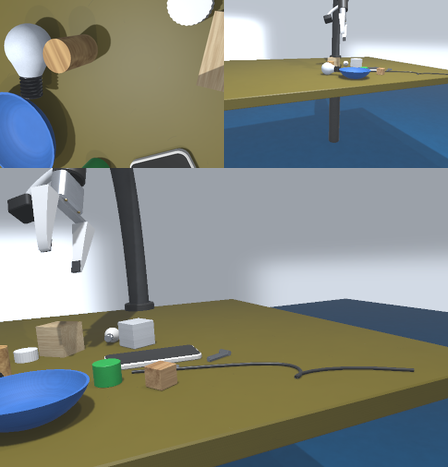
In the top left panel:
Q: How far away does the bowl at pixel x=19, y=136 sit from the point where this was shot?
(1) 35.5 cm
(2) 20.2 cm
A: (1)
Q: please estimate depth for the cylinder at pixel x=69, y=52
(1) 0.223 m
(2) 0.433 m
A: (1)
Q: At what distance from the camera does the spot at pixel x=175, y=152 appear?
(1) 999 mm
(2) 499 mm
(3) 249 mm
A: (3)
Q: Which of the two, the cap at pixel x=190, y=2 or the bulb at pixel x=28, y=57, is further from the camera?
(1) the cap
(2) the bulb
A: (2)
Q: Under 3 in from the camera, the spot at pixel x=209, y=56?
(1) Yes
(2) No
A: (2)
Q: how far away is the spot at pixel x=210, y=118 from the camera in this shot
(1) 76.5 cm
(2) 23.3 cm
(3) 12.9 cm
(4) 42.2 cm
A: (2)
